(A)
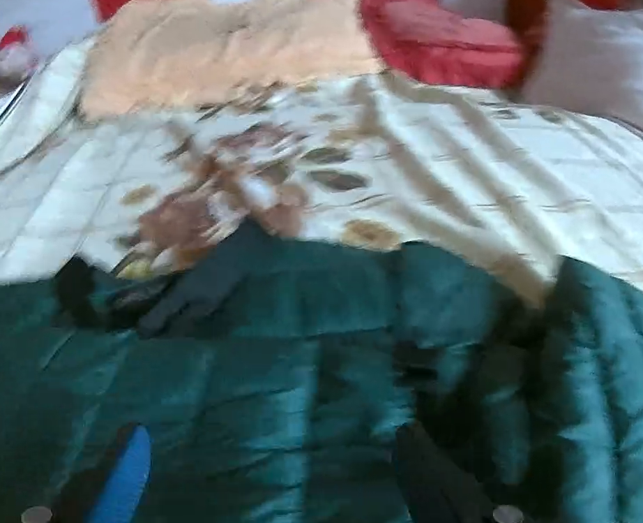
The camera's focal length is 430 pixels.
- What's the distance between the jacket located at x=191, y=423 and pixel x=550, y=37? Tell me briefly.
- About 99.3 centimetres apart.
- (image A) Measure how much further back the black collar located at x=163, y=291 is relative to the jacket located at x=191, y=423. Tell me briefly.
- About 8.6 centimetres further away.
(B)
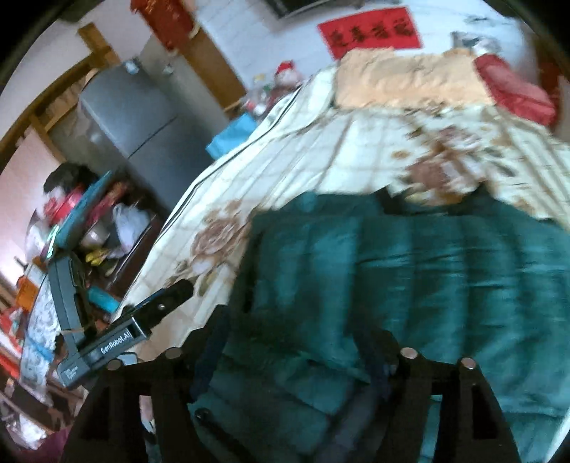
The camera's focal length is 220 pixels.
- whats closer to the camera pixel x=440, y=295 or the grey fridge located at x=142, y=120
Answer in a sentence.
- Pixel x=440, y=295 is in front.
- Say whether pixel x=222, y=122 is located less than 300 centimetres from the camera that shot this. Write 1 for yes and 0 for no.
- 1
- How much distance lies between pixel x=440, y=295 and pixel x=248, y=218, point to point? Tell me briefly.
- Just about 39.0 centimetres.
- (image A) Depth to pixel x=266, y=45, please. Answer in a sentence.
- It's roughly 81.2 centimetres from the lens.
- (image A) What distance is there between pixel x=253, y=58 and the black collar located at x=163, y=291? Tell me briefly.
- approx 69.9 centimetres
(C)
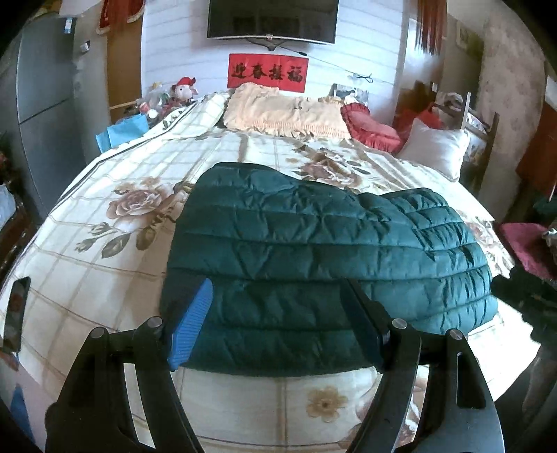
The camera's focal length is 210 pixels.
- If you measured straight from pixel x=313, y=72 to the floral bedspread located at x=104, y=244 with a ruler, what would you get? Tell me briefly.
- About 137.4 centimetres.
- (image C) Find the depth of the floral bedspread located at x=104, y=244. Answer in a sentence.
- The floral bedspread located at x=104, y=244 sits about 29.9 centimetres away.
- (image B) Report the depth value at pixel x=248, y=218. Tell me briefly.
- 45.3 centimetres, roughly.
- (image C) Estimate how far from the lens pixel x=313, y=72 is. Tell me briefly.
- Somewhere near 106.6 centimetres.
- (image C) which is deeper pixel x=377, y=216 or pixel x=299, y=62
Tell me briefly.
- Farther: pixel x=299, y=62
